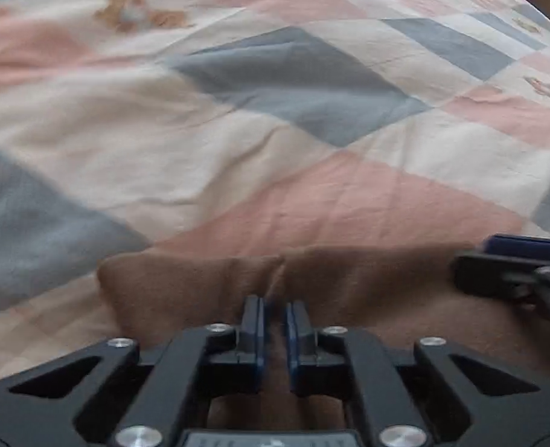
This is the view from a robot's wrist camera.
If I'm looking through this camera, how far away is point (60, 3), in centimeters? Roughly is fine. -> 28
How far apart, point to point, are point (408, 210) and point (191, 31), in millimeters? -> 202
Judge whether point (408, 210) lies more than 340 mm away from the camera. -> Nope
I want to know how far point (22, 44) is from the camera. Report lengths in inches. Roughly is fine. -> 9
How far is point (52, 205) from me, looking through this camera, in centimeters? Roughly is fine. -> 18
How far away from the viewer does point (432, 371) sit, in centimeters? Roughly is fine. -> 8
